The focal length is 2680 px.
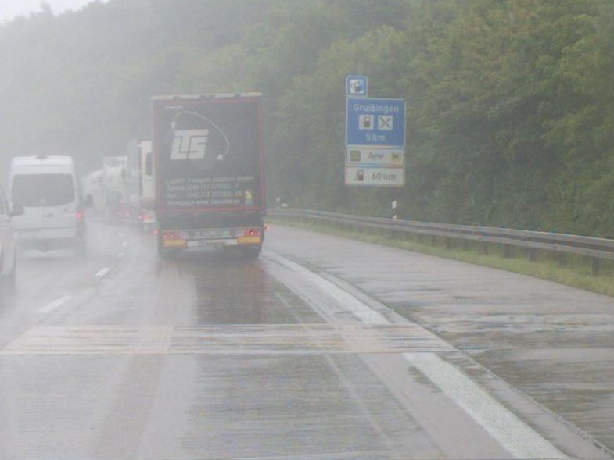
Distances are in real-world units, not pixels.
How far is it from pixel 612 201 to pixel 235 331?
13.2 m

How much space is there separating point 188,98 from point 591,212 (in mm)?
16342

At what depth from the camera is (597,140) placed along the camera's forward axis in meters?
70.8

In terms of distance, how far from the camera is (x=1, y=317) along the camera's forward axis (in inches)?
1569

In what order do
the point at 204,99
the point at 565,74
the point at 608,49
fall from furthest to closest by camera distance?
the point at 565,74 > the point at 608,49 > the point at 204,99

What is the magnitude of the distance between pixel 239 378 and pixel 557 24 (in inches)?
769

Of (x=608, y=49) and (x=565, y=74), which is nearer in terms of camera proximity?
(x=608, y=49)

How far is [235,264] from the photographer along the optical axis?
205 feet

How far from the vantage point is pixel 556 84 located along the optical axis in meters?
76.6

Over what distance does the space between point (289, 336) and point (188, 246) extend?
10.3ft

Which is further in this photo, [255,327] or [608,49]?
[608,49]

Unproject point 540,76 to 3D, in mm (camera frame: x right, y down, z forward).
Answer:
(6825, -4456, 78199)

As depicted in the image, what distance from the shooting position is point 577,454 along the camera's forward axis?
15.5 metres

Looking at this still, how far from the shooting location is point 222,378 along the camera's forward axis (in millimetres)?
62249

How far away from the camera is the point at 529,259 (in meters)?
52.3

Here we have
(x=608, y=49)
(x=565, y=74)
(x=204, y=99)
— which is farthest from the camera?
(x=565, y=74)

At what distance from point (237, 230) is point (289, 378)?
3.66 metres

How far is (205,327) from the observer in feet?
205

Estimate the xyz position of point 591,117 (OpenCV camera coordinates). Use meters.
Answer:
(7.63, -2.99, 71.89)

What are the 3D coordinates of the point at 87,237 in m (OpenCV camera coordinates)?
(-5.42, 0.18, 66.12)

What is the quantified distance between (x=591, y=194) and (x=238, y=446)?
16.2 meters

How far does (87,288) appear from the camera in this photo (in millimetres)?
62136

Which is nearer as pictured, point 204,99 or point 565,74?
point 204,99
